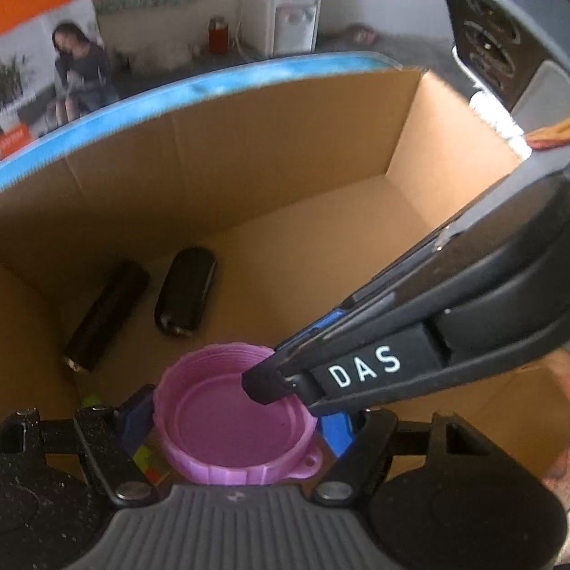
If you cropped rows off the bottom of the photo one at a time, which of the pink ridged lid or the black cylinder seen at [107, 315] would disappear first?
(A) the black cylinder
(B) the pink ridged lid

(B)

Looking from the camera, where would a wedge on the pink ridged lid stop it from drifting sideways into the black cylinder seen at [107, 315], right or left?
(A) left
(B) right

(A)

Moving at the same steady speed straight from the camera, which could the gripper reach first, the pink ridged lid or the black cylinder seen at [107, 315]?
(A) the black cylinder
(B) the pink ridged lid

(B)

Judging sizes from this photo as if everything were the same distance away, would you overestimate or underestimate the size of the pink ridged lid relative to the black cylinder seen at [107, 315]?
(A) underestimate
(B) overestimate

(B)

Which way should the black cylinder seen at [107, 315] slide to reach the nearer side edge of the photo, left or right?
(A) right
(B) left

(B)

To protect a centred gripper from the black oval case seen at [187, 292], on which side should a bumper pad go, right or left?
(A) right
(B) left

(B)

